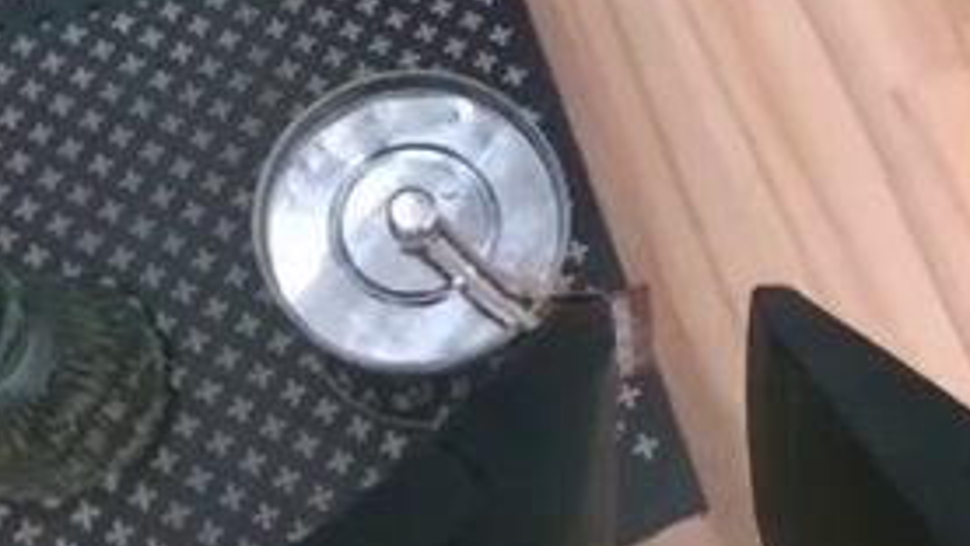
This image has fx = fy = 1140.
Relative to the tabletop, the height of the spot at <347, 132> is 22.4 centimeters.
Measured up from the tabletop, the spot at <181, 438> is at 13.5 centimeters.
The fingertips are 37.7 centimeters off the tabletop.
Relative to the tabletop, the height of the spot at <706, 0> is 0.0 centimeters.
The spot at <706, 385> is 0.0 centimeters above the tabletop.
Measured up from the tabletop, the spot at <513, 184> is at 22.1 centimeters.
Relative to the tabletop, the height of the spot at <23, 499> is 14.1 centimeters.
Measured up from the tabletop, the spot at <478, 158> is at 22.2 centimeters.
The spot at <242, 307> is 13.4 centimeters above the tabletop.
